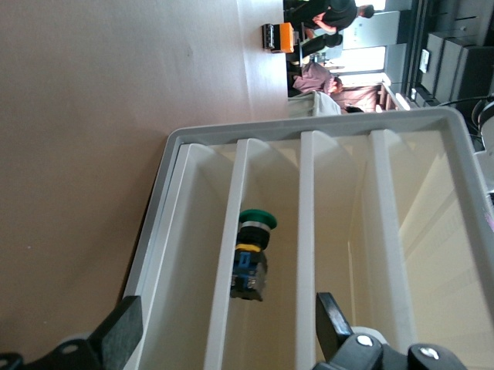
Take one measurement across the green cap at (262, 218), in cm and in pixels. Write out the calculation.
Real size: about 3.5 cm
Endpoints: (240, 214), (276, 222)
Apparent size = sqrt((276 - 240)^2 + (222 - 214)^2) = 37 px
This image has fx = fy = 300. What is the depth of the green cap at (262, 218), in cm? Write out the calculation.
Depth = focal length * real size / apparent size = 300 * 3.5 / 37 = 28.4 cm
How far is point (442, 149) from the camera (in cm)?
27.3
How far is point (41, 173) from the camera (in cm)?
18.2
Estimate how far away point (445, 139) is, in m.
0.27
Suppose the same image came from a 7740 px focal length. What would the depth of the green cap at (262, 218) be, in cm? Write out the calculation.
Depth = focal length * real size / apparent size = 7740 * 3.5 / 37 = 732.2 cm
